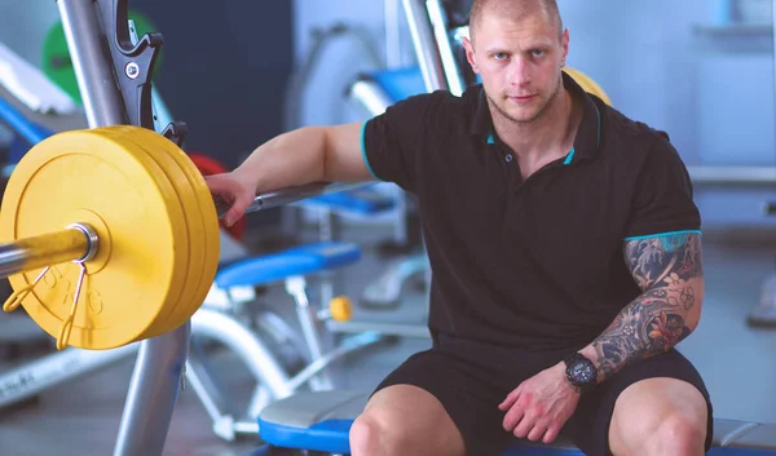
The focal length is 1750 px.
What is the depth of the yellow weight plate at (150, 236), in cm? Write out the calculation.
Endpoints: (126, 125), (121, 346)
True size ≈ 33.1 cm
Size in the image = sqrt((126 - 121)^2 + (346 - 125)^2) = 221 px
Distance from the camera = focal length * true size / size in the image = 1750 * 33.1 / 221 = 262.1 cm
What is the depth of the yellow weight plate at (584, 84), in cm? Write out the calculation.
Endpoints: (565, 66), (612, 106)
True size ≈ 12.8 cm
Size in the image = sqrt((612 - 565)^2 + (106 - 66)^2) = 62 px
Distance from the camera = focal length * true size / size in the image = 1750 * 12.8 / 62 = 361.3 cm
